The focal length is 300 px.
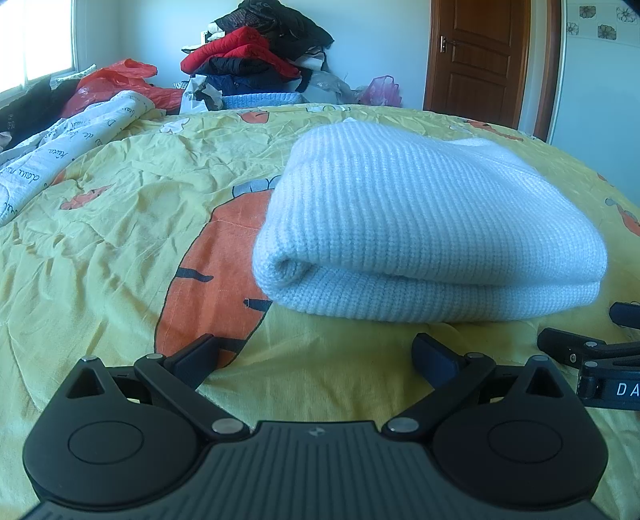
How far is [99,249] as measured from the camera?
0.704 ft

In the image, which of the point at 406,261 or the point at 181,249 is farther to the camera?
the point at 181,249

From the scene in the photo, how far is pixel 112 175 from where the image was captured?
357 millimetres

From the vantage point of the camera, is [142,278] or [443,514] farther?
[142,278]

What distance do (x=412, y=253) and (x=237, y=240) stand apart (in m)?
0.139

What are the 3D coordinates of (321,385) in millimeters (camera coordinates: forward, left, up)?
(139, -3, -56)

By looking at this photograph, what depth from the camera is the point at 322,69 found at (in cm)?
178.2

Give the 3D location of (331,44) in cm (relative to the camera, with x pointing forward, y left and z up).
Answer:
(193.2, -11.9, 179.9)

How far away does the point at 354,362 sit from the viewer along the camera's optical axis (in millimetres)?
147

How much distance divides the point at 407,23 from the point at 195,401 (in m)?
2.730

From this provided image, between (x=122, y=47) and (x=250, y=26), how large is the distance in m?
1.725

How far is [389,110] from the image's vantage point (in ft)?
2.152

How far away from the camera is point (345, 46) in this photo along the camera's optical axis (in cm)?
193.5

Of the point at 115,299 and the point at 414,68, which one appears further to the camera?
the point at 414,68

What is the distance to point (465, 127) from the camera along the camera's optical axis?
1.954 feet

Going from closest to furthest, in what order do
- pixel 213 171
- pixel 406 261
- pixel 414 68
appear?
pixel 406 261 < pixel 213 171 < pixel 414 68

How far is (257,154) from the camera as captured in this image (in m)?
0.384

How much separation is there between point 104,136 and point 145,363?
580 millimetres

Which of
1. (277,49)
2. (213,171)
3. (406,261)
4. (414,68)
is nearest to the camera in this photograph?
(406,261)

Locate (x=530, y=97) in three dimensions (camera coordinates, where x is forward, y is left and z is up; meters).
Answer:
(1.869, -1.931, 1.545)

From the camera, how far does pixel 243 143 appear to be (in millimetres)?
423

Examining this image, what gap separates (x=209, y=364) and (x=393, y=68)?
8.627 ft

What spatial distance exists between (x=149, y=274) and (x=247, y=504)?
0.193 meters
